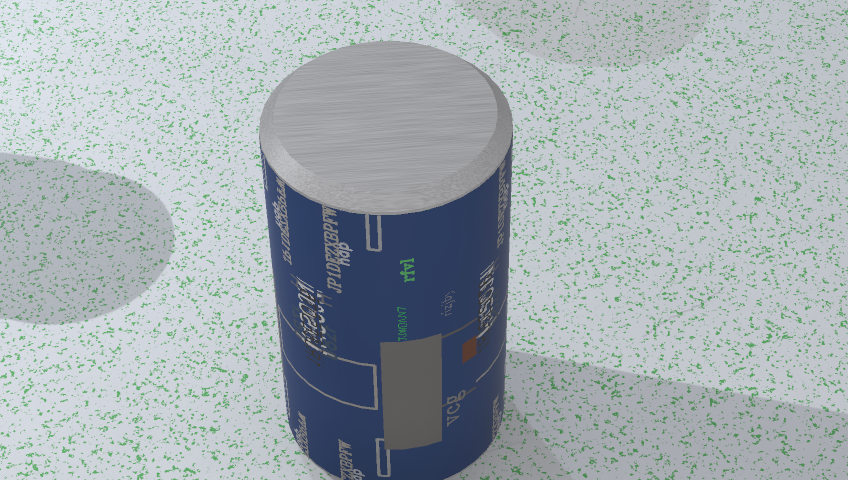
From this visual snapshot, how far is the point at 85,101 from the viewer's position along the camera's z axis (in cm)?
66.0

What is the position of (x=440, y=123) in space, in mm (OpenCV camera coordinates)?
(4, -30, 467)

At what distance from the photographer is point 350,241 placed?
45.9 centimetres

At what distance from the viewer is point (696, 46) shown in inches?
26.71

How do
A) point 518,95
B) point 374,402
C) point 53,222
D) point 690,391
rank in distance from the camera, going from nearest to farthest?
point 374,402
point 690,391
point 53,222
point 518,95

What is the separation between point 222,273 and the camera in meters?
0.60

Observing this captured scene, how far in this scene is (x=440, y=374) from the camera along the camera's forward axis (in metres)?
0.50

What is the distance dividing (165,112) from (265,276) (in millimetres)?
92

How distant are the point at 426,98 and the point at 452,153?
0.02 m

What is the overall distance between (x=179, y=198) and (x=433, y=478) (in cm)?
15.3

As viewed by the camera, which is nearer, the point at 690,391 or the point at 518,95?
the point at 690,391

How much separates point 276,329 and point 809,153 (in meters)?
0.20

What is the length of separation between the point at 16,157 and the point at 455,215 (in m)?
0.24

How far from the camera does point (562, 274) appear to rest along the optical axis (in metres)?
0.60

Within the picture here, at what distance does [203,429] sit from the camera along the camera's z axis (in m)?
0.55

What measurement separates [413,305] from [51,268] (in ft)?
0.57

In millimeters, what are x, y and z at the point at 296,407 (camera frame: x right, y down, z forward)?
(-37, 49, 528)

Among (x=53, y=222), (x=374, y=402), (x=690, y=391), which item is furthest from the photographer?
(x=53, y=222)

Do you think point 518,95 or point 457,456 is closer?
point 457,456

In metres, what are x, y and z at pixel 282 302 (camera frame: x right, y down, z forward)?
(-0.039, 0.017, 0.500)

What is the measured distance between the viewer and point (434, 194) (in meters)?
0.45

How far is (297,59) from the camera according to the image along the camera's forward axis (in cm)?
67.6

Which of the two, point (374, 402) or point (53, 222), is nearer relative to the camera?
point (374, 402)
